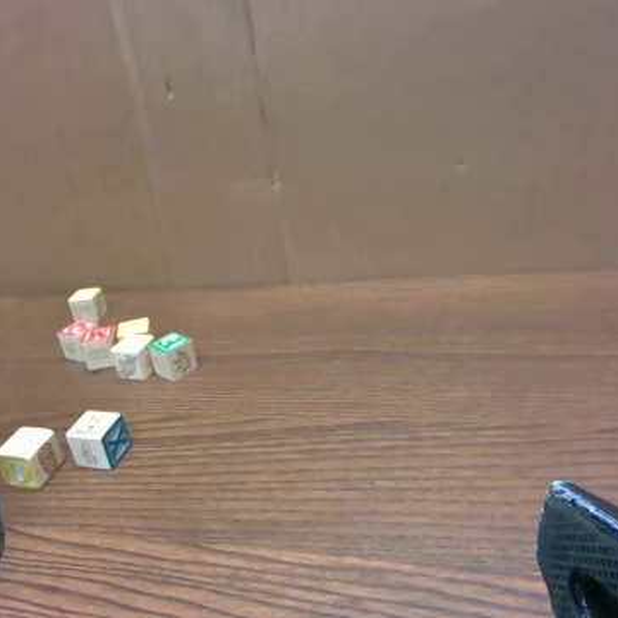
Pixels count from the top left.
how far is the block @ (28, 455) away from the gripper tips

Approximately 13.4 in.

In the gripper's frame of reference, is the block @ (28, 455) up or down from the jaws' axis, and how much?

It's 7.2 in down.

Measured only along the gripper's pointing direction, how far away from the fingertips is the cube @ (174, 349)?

14.1 in along the approach axis.

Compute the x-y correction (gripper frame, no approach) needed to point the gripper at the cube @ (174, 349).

Go 3.3 in left and 6.5 in down.

